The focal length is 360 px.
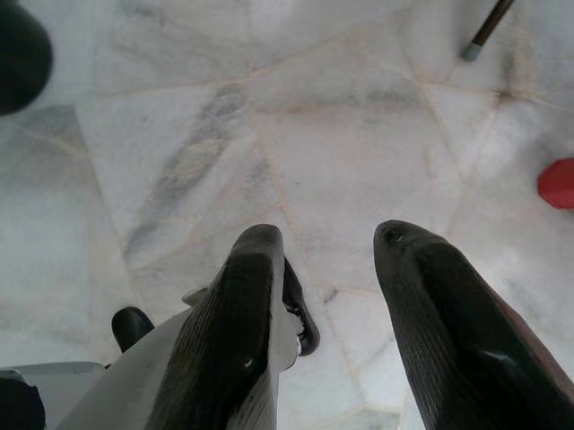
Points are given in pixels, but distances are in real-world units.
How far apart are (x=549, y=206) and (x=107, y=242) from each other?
80.6 cm

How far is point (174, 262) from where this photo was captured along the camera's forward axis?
677 millimetres

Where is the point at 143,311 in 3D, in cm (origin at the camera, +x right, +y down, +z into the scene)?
(-27.1, 18.2, 67.8)

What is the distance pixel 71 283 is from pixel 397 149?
2.186 feet

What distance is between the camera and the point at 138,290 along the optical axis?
0.68 m

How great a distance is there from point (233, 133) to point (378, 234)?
0.61 m

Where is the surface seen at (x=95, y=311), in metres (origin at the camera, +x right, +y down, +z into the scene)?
(-0.366, 0.185, 0.689)

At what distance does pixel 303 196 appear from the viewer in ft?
2.17

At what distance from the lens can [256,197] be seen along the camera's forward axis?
669 mm

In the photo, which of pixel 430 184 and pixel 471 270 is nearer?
pixel 471 270

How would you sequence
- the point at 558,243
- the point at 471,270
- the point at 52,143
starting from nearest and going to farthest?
the point at 471,270 → the point at 558,243 → the point at 52,143

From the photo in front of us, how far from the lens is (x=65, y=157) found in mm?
717

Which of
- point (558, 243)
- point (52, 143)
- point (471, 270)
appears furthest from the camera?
point (52, 143)

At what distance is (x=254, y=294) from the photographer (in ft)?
0.21

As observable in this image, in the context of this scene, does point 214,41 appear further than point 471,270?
Yes

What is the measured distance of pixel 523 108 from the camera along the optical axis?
25.53 inches

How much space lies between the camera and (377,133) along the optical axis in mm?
662

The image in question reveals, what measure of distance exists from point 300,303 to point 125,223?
36.3 centimetres

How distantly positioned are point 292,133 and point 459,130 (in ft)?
0.99

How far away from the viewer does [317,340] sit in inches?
25.31

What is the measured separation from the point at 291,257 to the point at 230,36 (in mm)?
440

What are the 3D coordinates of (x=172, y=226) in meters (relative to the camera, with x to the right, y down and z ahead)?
(-0.217, 0.023, 0.681)

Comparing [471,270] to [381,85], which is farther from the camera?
[381,85]
